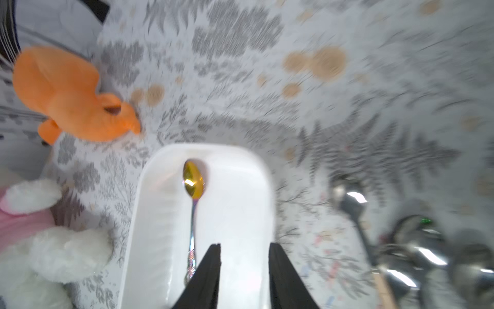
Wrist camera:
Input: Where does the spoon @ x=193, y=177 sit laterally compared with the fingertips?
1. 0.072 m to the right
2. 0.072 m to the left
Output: 2.
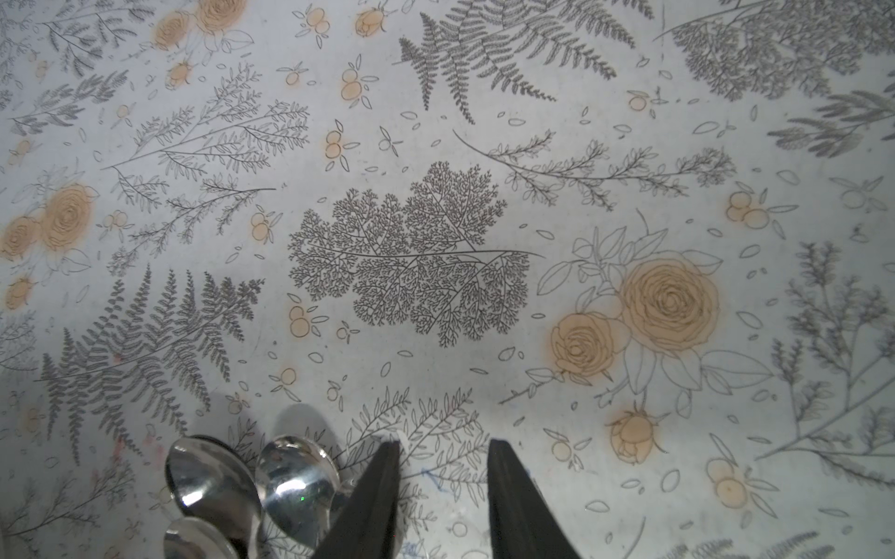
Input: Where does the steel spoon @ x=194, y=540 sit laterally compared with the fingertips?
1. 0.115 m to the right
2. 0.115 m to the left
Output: 2.
